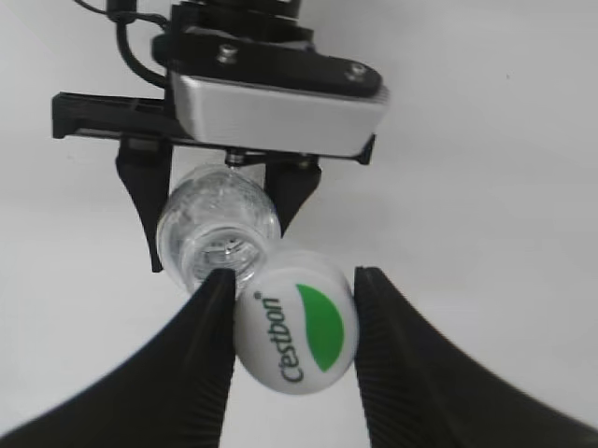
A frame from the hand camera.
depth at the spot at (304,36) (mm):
197
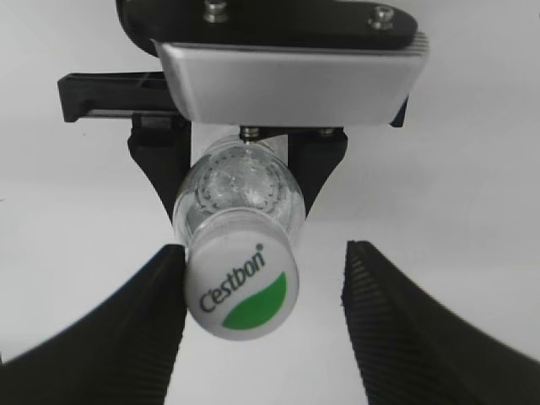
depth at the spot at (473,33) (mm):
276
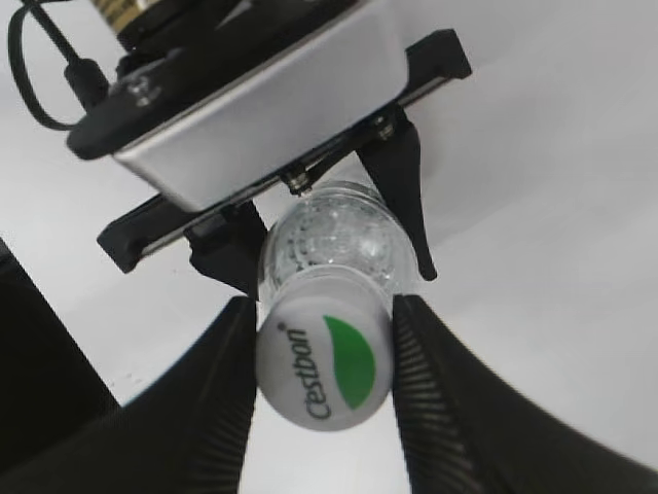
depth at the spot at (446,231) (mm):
281
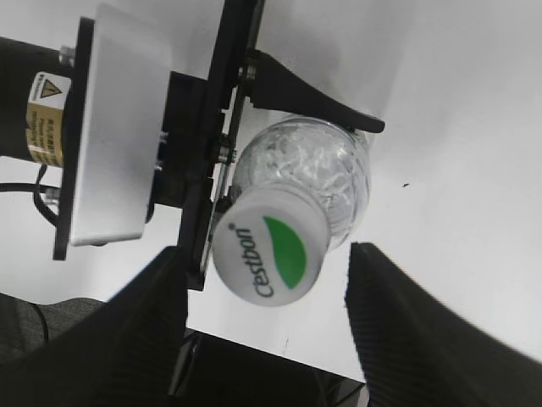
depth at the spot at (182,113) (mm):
175
